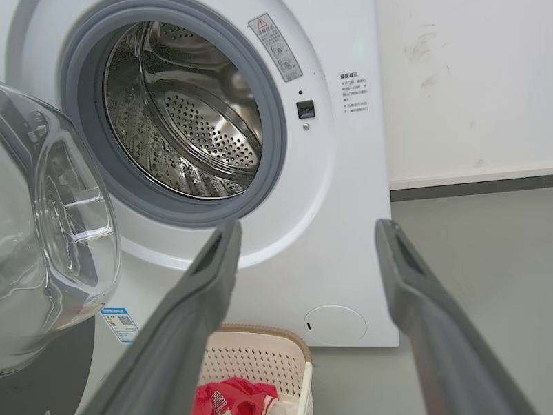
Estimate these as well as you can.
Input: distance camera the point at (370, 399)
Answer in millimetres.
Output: About 582 mm.
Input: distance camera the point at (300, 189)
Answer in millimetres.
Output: Depth: 511 mm.
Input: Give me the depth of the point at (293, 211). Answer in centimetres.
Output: Somewhere near 53.2 cm.
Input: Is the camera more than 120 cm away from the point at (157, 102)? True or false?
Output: false
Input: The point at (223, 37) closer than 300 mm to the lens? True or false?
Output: false
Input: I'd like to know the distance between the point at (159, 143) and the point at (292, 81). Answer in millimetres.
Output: It comes to 539 mm.
